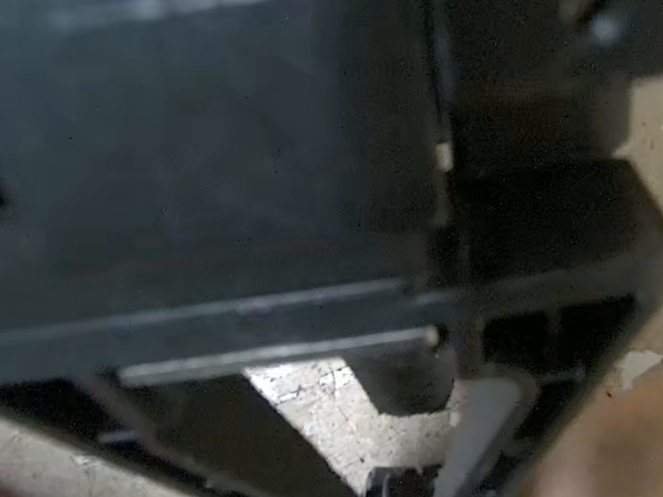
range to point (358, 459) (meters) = 0.175
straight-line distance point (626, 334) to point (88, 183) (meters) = 0.045
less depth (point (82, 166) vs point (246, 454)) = point (82, 166)
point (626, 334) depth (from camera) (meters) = 0.053
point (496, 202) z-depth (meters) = 0.058
